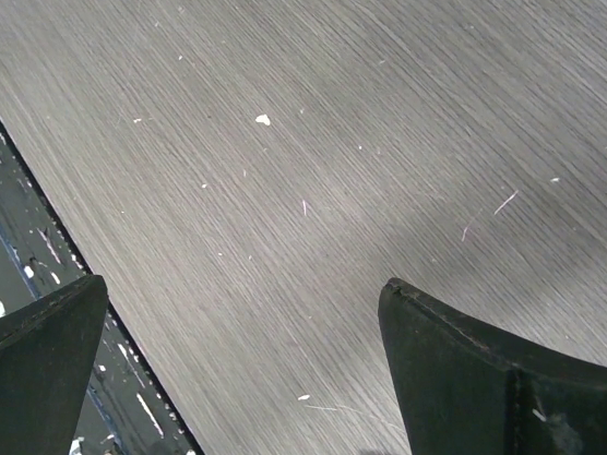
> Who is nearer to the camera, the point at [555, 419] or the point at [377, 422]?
point at [555, 419]
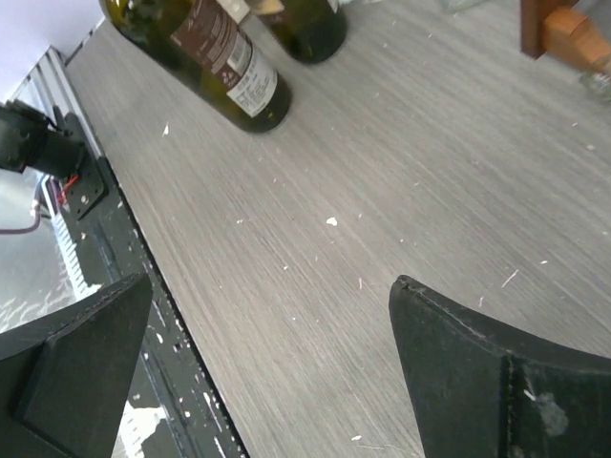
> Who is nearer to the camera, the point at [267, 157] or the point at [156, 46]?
point at [156, 46]
